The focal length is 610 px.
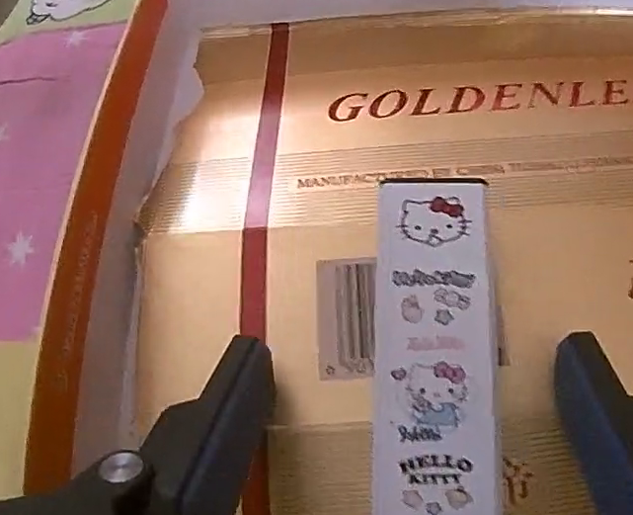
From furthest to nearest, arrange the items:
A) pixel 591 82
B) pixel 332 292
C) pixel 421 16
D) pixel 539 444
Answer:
pixel 421 16
pixel 591 82
pixel 332 292
pixel 539 444

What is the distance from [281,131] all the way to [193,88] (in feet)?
0.125

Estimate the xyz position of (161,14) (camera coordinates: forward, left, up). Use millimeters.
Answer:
(176, 51, 74)

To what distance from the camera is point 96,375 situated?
0.419 ft

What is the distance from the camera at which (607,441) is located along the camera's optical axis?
0.085 m

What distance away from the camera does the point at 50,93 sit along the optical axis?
0.197m

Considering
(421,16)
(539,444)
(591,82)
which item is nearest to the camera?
(539,444)

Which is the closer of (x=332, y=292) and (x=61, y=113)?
(x=332, y=292)

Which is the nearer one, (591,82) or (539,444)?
(539,444)

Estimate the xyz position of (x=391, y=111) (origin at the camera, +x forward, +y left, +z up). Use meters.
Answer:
(0.167, -0.021, 0.041)

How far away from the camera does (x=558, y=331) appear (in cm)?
12.6

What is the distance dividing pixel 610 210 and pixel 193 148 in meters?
0.115

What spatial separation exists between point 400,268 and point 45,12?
198mm

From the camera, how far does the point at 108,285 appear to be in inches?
5.45

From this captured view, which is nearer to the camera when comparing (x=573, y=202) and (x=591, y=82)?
(x=573, y=202)

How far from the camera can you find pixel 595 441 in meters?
0.090

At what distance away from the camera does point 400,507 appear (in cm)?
10.5

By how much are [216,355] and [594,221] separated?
95 millimetres

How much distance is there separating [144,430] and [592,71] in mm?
160

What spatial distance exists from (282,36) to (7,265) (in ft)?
0.373

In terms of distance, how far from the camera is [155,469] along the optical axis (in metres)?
0.086

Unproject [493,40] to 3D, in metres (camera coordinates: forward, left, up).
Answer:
(0.178, -0.055, 0.069)

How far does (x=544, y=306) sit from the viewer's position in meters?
0.129
